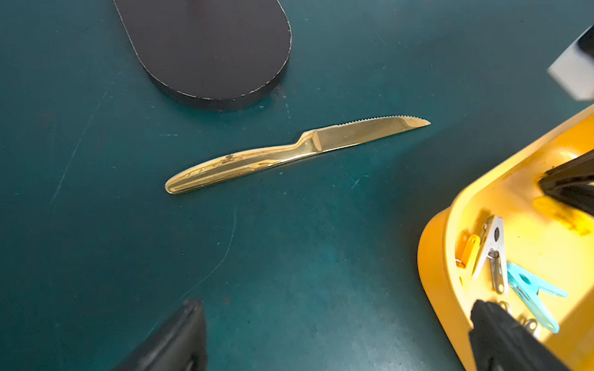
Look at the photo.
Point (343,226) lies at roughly 231 mm from the camera.
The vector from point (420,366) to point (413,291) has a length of 43 mm.
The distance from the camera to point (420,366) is 212 mm.
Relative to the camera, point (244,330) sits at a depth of 209 mm.
